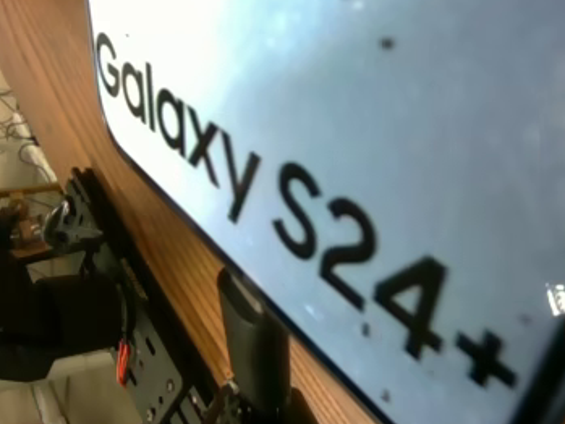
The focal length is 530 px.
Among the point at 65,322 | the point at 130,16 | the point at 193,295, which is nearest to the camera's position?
the point at 130,16

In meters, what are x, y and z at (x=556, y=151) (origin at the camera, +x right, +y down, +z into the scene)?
(0.016, -0.004, 0.031)

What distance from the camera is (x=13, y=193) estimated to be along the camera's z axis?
253.1cm

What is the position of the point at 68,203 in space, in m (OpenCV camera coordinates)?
(-0.204, -0.008, 0.497)

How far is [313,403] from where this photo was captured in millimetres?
323

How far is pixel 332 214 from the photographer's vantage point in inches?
1.76

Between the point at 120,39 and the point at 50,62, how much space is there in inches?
22.78

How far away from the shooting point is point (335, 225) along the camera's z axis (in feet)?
0.147

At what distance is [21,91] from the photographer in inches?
25.03

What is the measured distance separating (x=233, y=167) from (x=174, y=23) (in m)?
0.017

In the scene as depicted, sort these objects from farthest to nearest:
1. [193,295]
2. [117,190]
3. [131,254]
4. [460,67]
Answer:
[117,190], [131,254], [193,295], [460,67]

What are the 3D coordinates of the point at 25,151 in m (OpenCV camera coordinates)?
(-1.433, -0.338, 2.894)

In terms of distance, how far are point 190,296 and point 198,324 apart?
0.073 feet

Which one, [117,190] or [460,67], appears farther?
[117,190]

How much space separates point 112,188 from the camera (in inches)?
19.18

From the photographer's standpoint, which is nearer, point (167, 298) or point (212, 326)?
point (212, 326)

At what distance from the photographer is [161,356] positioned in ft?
1.277

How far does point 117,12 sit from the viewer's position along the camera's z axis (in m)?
0.066

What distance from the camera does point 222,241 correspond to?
0.060m

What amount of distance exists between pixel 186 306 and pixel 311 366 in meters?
0.130

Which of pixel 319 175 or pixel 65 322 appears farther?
pixel 65 322

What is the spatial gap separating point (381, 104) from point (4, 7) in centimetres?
78.0
